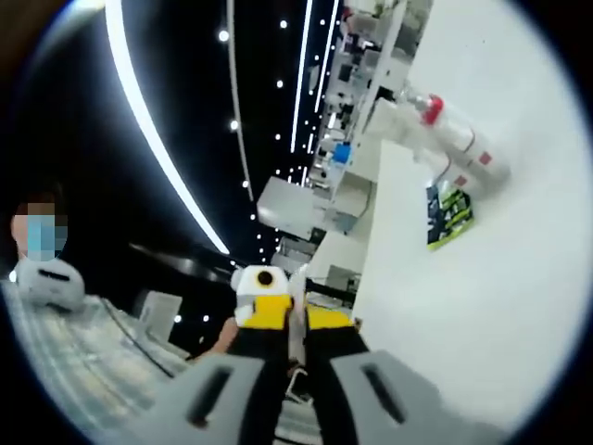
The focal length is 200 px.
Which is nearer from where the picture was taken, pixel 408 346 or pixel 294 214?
pixel 408 346

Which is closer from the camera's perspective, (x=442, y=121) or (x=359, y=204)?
(x=442, y=121)

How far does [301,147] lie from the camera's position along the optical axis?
5.56 metres

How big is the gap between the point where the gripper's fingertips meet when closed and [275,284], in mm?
135

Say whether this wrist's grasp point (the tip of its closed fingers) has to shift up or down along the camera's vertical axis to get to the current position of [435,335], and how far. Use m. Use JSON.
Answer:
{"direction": "down", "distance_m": 0.101}

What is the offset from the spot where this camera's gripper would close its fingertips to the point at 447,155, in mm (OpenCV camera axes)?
(172, -135, 45)

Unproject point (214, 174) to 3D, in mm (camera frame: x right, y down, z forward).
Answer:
(-1500, -836, 3243)

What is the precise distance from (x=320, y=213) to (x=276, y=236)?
1.69 m

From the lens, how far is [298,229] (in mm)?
4702

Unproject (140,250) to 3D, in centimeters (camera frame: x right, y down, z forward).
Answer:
(-66.5, 12.8, 61.9)

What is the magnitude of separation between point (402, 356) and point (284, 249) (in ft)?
17.25

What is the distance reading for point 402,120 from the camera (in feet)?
0.62

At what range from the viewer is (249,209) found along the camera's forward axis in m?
4.90

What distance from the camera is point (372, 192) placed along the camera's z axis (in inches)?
136.23

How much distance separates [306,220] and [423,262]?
169.09 inches

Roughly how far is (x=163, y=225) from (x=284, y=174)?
12.909 feet

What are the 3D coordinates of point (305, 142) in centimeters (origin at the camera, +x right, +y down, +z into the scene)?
(25.0, -237.1, 554.4)

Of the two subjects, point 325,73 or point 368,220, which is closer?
point 368,220

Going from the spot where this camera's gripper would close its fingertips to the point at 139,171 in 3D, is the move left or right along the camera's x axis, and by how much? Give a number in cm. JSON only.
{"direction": "left", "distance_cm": 194.6}

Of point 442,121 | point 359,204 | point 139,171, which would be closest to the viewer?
point 442,121

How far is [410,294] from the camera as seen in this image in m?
0.29

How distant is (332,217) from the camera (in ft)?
14.31

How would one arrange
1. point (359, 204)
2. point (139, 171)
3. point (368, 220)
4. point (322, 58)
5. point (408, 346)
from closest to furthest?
point (408, 346), point (139, 171), point (368, 220), point (359, 204), point (322, 58)

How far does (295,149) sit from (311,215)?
227.1 centimetres

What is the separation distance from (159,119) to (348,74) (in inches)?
184.36

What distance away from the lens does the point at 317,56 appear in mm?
4093

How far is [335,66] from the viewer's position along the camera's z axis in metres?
3.92
